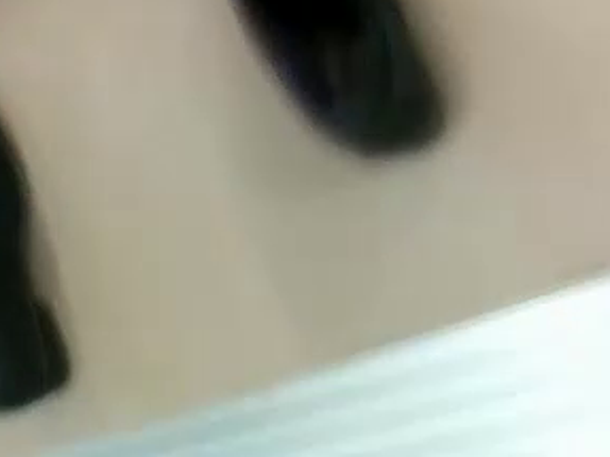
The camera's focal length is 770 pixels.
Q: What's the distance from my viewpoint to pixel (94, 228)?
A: 56.8cm
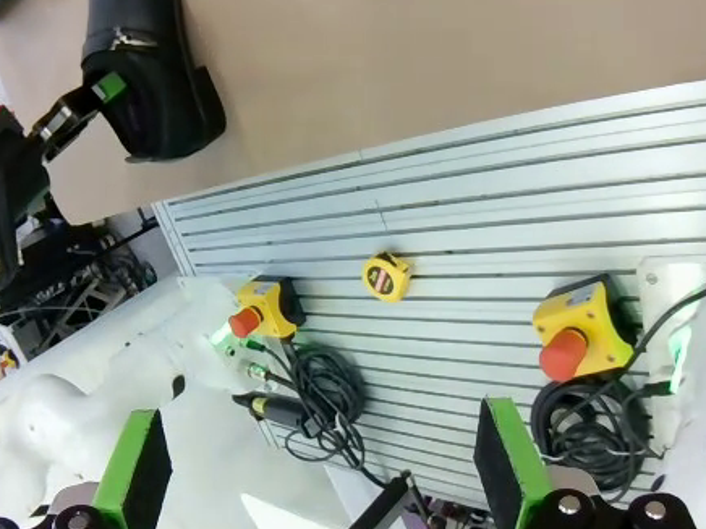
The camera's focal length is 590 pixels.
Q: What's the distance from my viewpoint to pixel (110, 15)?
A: 49.4cm
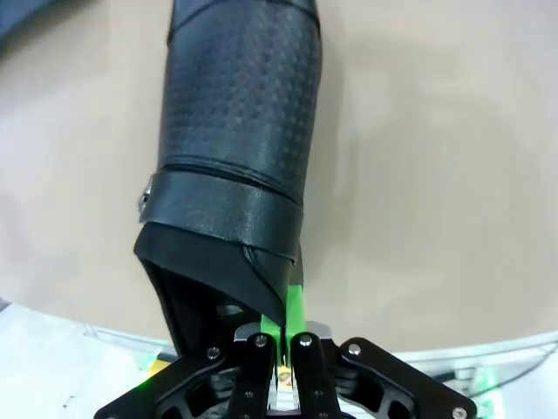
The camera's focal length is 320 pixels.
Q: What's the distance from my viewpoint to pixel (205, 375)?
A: 9.2cm
